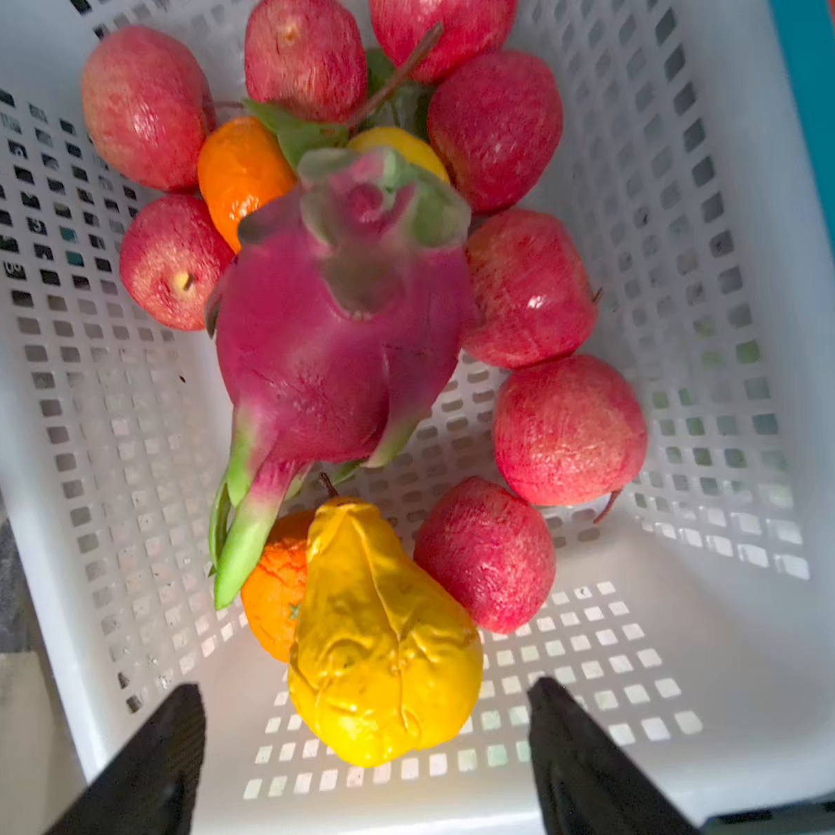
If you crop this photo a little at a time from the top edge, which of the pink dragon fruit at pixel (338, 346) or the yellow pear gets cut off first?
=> The pink dragon fruit.
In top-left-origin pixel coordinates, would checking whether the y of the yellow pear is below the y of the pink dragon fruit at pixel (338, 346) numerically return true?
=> No.
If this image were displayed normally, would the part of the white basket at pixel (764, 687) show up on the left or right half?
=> Right.
